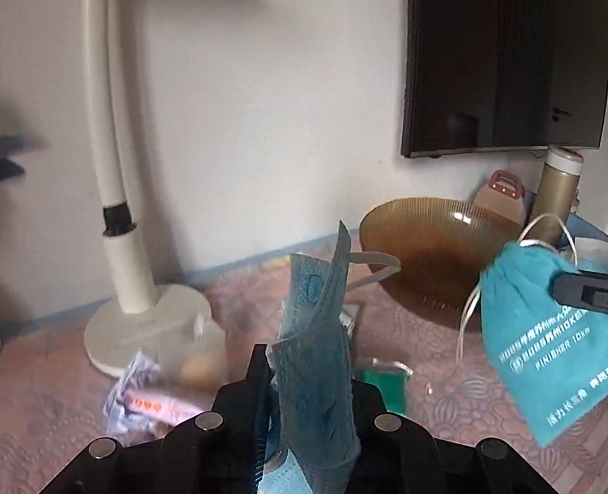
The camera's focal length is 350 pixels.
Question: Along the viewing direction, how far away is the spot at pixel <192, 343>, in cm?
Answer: It's 29.8cm away.

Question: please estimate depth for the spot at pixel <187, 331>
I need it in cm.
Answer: Roughly 35.3cm from the viewpoint.

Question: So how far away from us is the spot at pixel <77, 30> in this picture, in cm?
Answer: Somewhere near 26.9cm.

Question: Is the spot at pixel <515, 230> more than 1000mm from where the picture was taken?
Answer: nope

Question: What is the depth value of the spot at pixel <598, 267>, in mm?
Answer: Roughly 399mm from the viewpoint.

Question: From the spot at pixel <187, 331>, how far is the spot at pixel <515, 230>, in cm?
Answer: About 46.5cm, straight-line.

